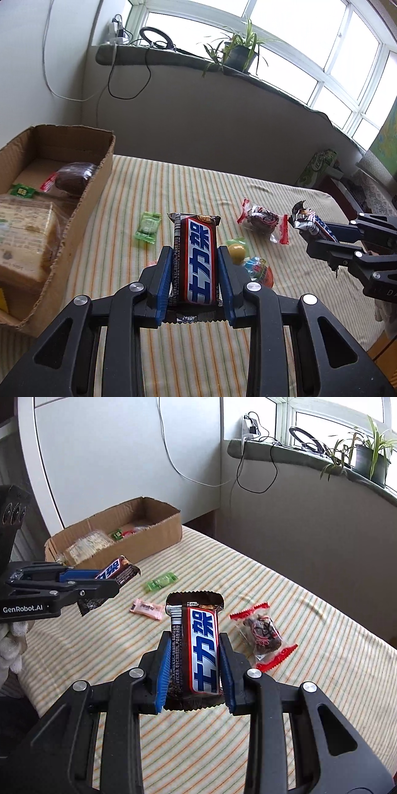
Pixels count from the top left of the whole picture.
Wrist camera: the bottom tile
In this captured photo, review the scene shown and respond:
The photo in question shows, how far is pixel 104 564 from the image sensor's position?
0.273 meters

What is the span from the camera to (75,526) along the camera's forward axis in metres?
0.333

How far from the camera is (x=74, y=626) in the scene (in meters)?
0.232

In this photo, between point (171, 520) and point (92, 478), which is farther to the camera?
point (92, 478)

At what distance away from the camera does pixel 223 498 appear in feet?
2.364

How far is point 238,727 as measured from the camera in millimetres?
156

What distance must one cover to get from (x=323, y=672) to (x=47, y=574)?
345 mm

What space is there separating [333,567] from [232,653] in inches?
25.53

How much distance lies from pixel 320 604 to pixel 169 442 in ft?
1.903

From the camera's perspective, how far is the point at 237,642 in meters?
0.225

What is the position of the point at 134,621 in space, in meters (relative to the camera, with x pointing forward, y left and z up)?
(0.246, 0.087, -0.036)

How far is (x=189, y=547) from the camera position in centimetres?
35.1

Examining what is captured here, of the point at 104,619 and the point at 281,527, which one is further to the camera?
the point at 281,527

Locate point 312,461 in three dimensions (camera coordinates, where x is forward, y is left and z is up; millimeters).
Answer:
(385, -357, 406)

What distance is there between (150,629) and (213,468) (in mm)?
674

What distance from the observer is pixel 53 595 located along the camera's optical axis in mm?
105

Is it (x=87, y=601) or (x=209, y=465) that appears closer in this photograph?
(x=87, y=601)
